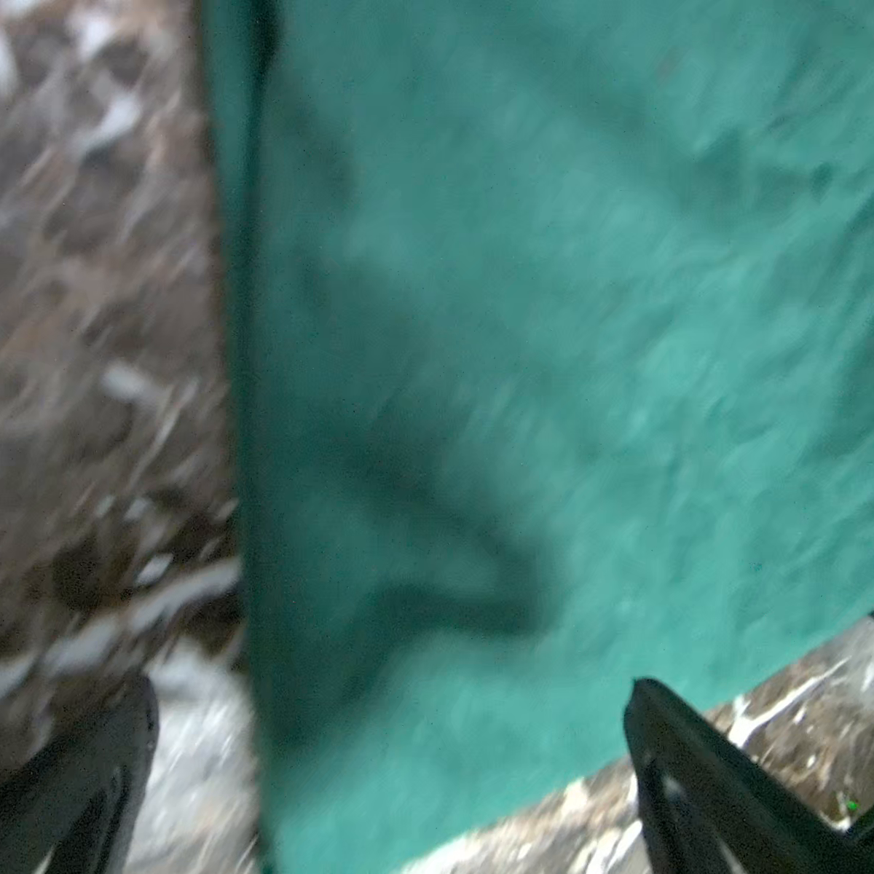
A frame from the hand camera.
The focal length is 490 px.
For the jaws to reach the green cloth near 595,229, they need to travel 4.4 centimeters to the right, 7.6 centimeters up and 4.3 centimeters forward.
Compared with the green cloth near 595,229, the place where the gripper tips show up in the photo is lower.
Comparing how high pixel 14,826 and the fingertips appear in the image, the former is lower.
